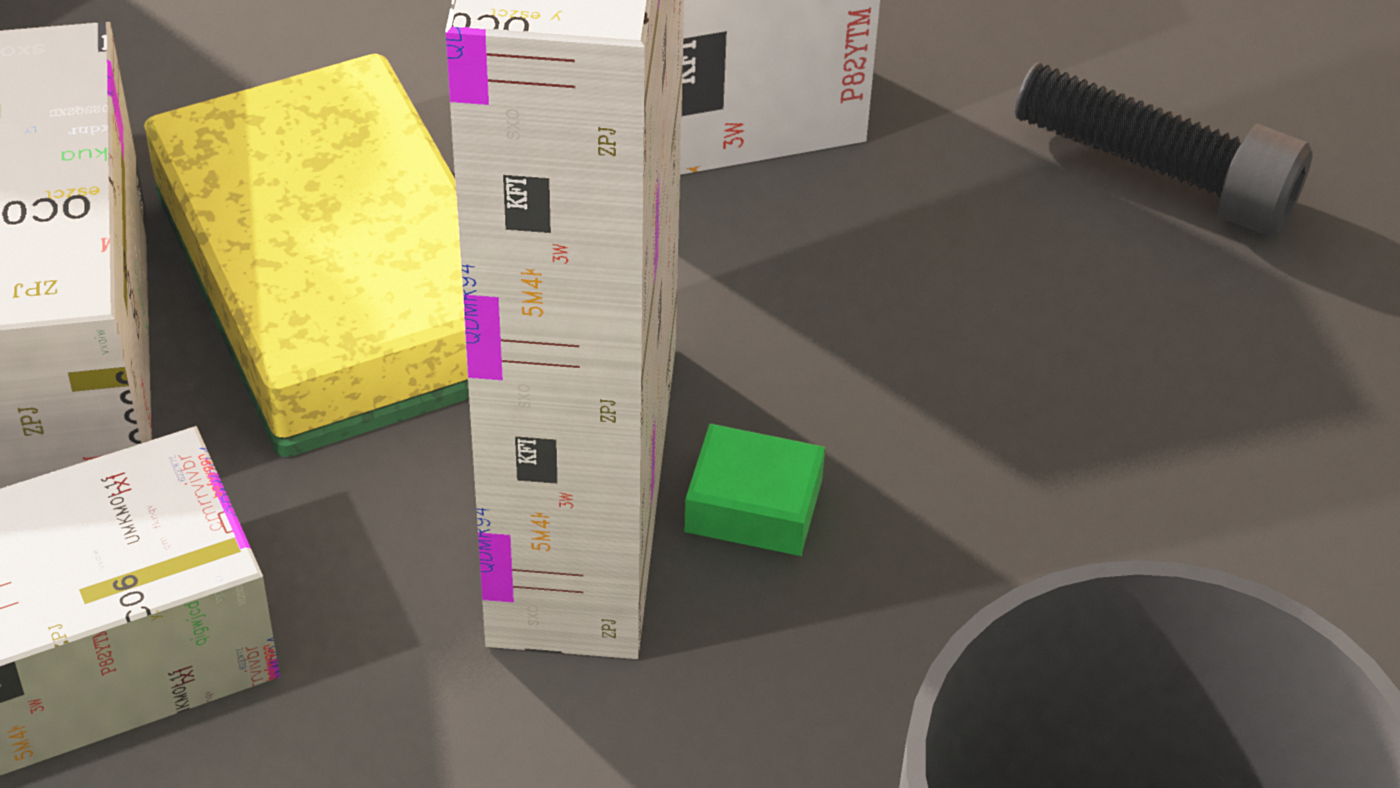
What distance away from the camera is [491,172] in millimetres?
455

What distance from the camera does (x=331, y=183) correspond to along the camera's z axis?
0.617 metres

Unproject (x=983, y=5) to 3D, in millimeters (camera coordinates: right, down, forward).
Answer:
(76, -105, 706)

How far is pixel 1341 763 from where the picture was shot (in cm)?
44.6

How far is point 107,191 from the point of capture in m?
0.565

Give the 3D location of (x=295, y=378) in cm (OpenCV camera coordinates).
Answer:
(-8.9, -0.3, 57.8)

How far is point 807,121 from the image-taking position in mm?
657

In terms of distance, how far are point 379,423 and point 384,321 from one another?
26mm

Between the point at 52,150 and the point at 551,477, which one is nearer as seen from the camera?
the point at 551,477

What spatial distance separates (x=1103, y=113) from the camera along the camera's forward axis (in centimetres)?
65.3

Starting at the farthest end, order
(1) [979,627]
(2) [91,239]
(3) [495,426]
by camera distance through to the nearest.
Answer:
(2) [91,239]
(3) [495,426]
(1) [979,627]

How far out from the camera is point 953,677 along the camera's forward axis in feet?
1.418

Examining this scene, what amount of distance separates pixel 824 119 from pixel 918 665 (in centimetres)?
16.0

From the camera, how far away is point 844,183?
65.9 centimetres

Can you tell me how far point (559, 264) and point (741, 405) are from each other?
0.478 feet

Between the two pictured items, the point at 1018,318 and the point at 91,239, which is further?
the point at 1018,318

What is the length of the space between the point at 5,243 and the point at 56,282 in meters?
0.017
